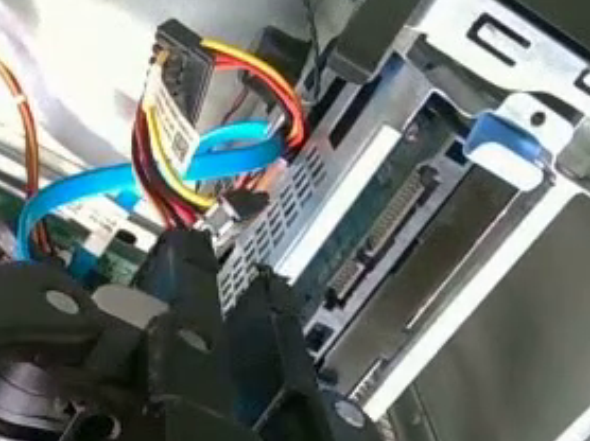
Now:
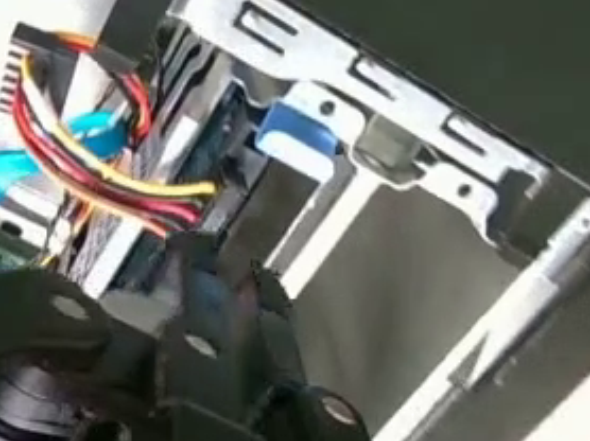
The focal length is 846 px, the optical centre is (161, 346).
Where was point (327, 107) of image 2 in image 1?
[538, 117]
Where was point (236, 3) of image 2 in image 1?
[474, 15]
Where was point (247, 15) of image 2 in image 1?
[483, 28]
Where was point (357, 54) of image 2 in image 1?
[587, 66]
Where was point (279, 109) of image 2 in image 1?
[488, 119]
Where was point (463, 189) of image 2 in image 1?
out of view
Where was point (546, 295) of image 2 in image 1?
out of view
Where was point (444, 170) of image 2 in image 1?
out of view
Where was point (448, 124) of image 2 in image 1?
out of view
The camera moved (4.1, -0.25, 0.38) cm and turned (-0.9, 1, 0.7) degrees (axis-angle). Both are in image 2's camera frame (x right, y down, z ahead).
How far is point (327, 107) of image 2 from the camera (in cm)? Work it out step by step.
Same point in image 1: (538, 117)
Lens distortion: small
Corrected for the turn = (538, 117) rotated by (0.9, -1, -0.7) degrees = (519, 100)
Shift in x = 519 - 327 = 192 px
Pixels from centre = 519 - 161 = 358 px
Depth = (focal length × move right - pixels from centre × move ahead) / shift = (846 × 4.1 - 358 × 0.38) / 192 = (3468.6 - 136.04) / 192 = 3332.56 / 192 = 17.4 cm
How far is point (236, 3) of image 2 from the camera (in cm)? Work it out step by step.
Same point in image 1: (474, 15)
Lens distortion: small
Corrected for the turn = (474, 15) rotated by (0.9, -1, -0.7) degrees = (455, -2)
Shift in x = 455 - 236 = 219 px
Pixels from centre = 455 - 161 = 294 px
Depth = (focal length × move right - pixels from centre × move ahead) / shift = (846 × 4.1 - 294 × 0.38) / 219 = (3468.6 - 111.72) / 219 = 3356.88 / 219 = 15.3 cm
